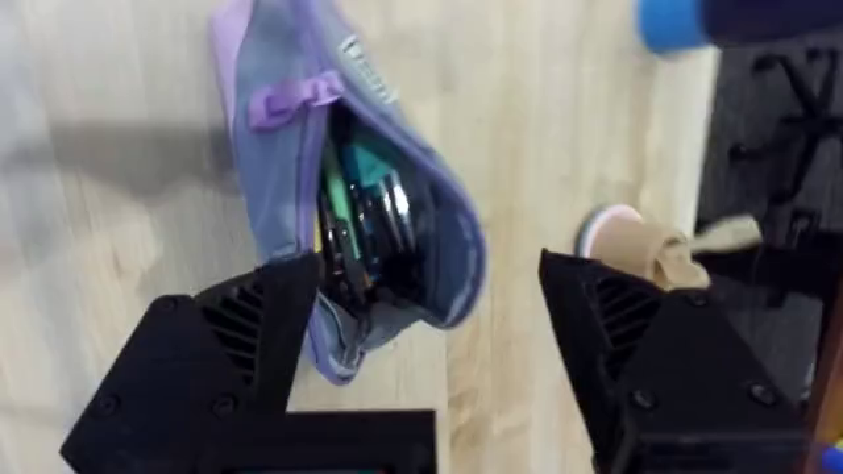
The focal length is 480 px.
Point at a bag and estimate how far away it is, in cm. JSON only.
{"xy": [314, 116], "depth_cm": 21.4}
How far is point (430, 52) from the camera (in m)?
0.333
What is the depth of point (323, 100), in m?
0.210
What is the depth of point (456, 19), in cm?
33.6
